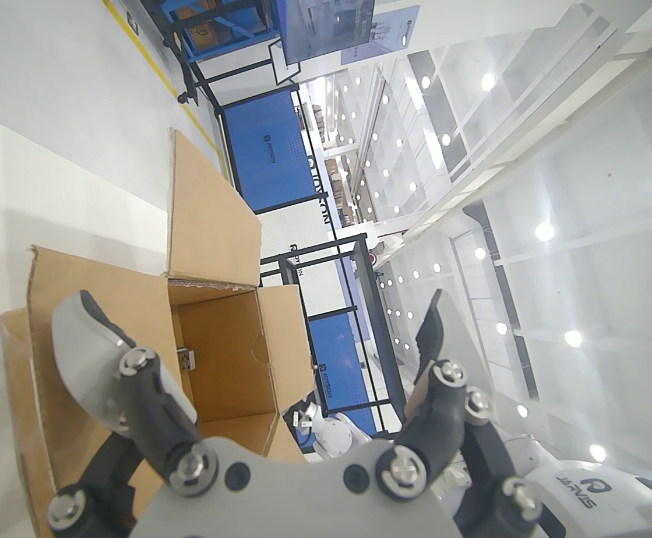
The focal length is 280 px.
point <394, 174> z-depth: 5.67 m
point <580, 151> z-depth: 3.78 m
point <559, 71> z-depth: 3.54 m
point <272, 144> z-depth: 3.34 m
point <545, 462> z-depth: 0.45 m
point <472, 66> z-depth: 4.23 m
